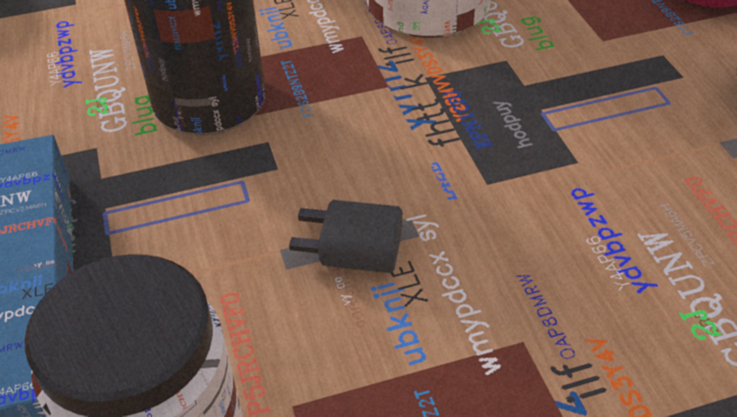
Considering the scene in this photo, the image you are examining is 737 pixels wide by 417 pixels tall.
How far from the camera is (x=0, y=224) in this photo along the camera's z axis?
45.5 centimetres

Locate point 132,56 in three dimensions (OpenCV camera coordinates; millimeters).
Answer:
(-165, -106, 614)

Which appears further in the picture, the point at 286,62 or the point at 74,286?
the point at 286,62

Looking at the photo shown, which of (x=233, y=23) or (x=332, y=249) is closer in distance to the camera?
(x=332, y=249)

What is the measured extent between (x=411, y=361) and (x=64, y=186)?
8.90 inches

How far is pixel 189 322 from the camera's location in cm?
31.9

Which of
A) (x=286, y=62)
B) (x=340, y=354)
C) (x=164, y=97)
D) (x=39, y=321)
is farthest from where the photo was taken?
(x=286, y=62)

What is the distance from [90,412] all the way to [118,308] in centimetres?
3.9

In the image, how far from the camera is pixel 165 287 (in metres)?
0.331

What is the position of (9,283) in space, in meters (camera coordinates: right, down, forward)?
(-0.174, 0.036, 0.427)

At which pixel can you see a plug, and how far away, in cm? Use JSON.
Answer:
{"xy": [354, 235], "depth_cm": 46.3}

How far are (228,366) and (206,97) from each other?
22.7 centimetres

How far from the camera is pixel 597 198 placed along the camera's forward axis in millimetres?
509

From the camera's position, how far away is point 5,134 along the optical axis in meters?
0.560

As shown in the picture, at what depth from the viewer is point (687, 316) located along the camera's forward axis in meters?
0.449

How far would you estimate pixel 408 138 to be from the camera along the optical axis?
54.8cm

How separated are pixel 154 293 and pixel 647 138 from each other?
0.339 metres

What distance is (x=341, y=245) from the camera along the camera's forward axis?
46.1cm
